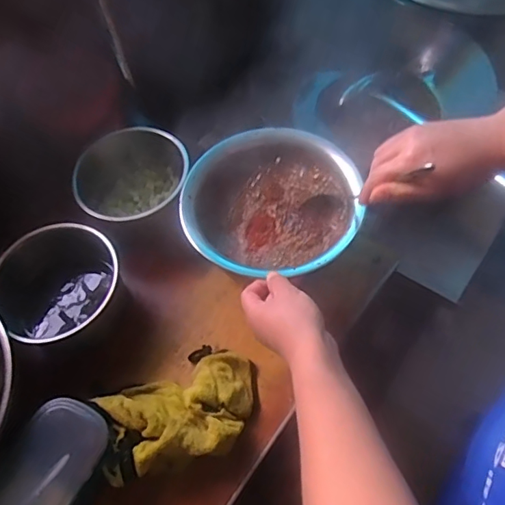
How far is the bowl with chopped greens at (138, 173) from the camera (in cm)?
70.1
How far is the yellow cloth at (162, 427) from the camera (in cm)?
55.3
